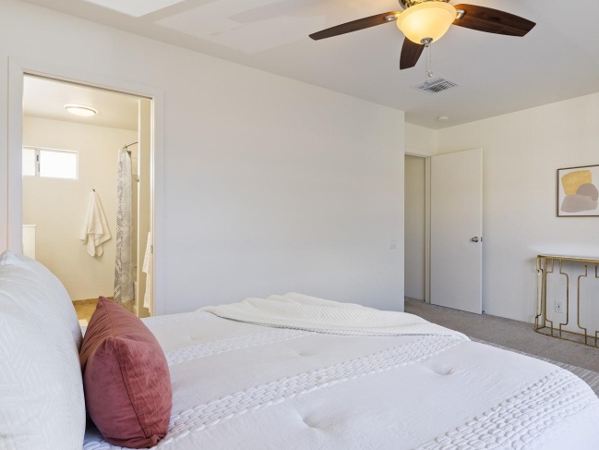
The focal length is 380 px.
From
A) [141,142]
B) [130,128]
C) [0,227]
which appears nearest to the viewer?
[0,227]

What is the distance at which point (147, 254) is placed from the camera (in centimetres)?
335

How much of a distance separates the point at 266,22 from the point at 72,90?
2.31 meters

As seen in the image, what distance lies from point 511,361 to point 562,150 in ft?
11.8

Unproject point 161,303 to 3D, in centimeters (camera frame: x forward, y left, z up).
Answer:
(293, 101, -58)

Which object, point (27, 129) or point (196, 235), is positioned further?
point (27, 129)

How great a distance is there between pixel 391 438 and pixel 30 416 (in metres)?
0.70

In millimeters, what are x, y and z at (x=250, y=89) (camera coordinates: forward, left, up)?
(3354, 415, 1178)

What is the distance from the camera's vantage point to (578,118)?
12.4ft

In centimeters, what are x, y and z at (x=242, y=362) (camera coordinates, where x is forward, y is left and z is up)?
(136, 20, -48)

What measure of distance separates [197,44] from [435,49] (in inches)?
71.5

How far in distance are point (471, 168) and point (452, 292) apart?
1.64 m

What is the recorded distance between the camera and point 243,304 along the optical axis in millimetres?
2221

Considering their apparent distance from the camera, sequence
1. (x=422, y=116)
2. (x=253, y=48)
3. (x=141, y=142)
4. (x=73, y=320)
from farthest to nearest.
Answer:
1. (x=422, y=116)
2. (x=141, y=142)
3. (x=253, y=48)
4. (x=73, y=320)

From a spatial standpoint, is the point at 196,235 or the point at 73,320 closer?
the point at 73,320

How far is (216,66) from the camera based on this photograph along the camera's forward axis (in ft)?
10.4

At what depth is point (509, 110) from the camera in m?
4.28

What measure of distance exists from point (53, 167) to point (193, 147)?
318cm

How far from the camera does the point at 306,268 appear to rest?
12.1 ft

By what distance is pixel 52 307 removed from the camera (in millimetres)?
1005

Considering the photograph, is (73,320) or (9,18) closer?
(73,320)

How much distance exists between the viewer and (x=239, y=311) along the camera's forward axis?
6.67 feet

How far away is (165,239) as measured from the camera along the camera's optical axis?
9.67ft
